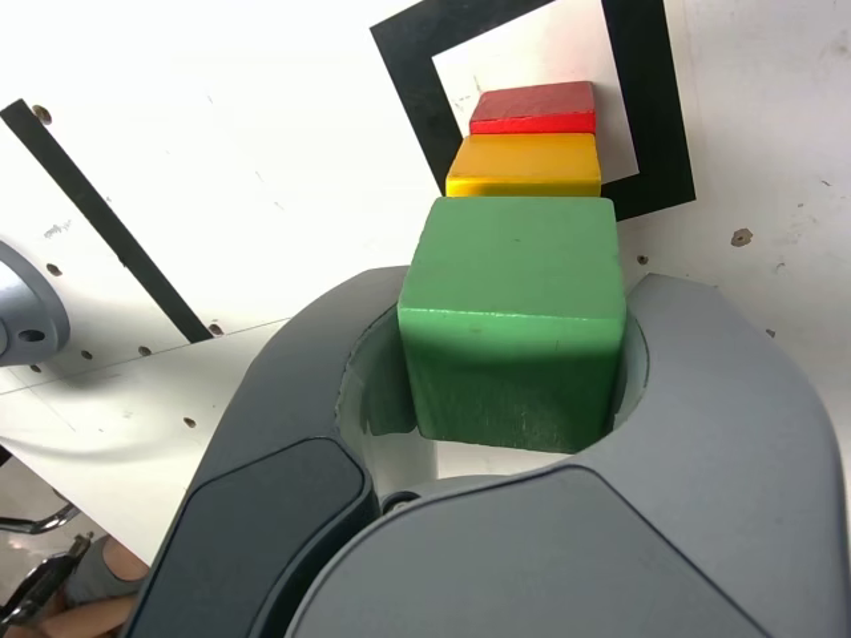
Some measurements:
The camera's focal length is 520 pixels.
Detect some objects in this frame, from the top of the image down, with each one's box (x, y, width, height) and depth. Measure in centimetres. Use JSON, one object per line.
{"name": "red block", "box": [471, 81, 125, 53], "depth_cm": 16.6}
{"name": "yellow block", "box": [447, 133, 154, 64], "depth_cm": 14.1}

